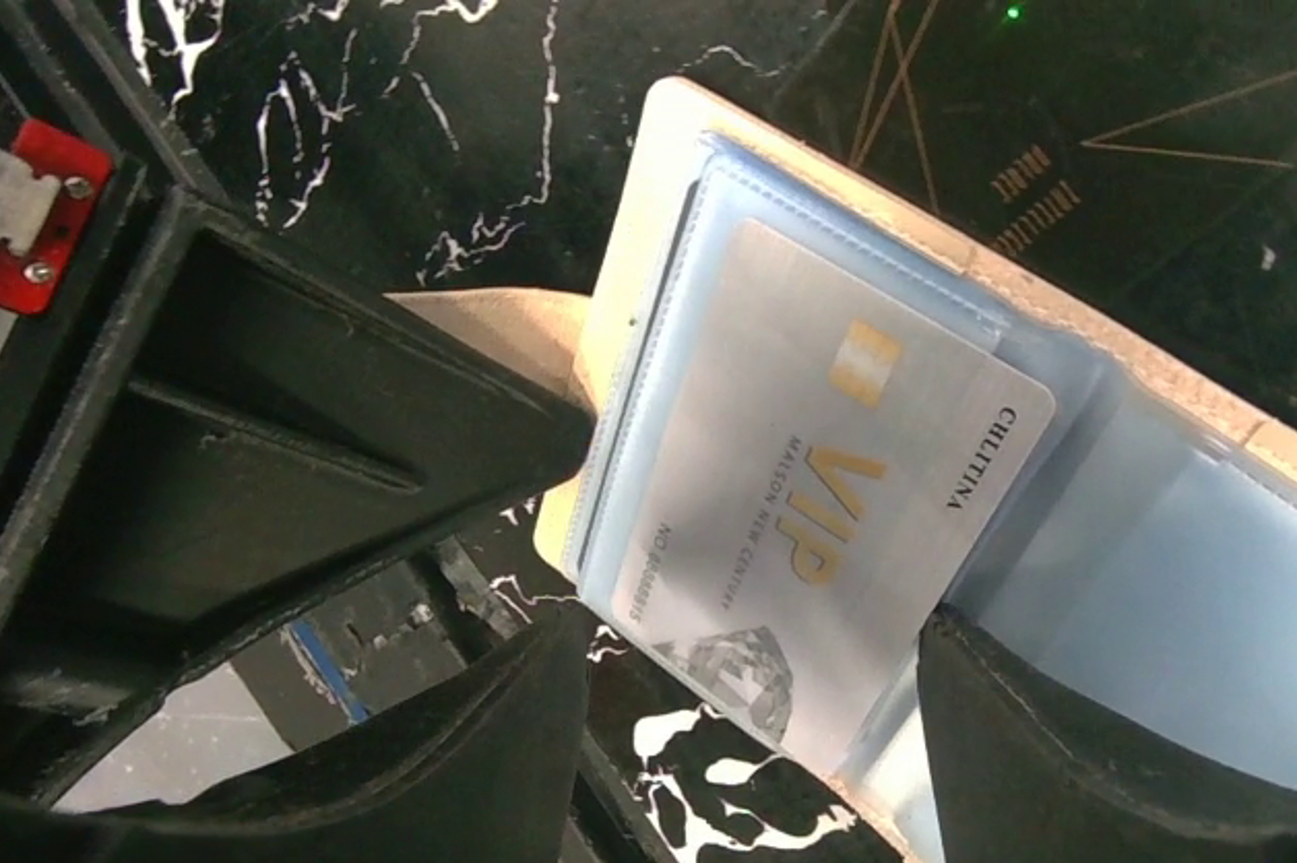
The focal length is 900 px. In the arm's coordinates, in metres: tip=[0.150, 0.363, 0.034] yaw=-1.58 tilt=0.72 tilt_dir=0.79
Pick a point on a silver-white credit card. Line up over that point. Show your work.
Silver-white credit card: at (853, 428)
Going straight down, the gripper lands at: (778, 596)
Error right in the image ≈ 0.014 m
Error up in the image ≈ 0.033 m
Image right, in the arm's axes = (cos(yaw), sin(yaw)) = (cos(-1.58), sin(-1.58)) = (-0.009, -1.000)
Image up, in the arm's axes = (-sin(yaw), cos(yaw)) = (1.000, -0.009)
Move = error right · image right + error up · image up = 0.014 · (-0.009, -1.000) + 0.033 · (1.000, -0.009) = (0.033, -0.014) m
New position = tip + move = (0.150, 0.363) + (0.033, -0.014) = (0.183, 0.349) m
Length of the move = √(0.033² + (-0.014)²) = 0.036 m
Lined up before the move (within 0.02 m)? 0.036 ≥ 0.02, so no
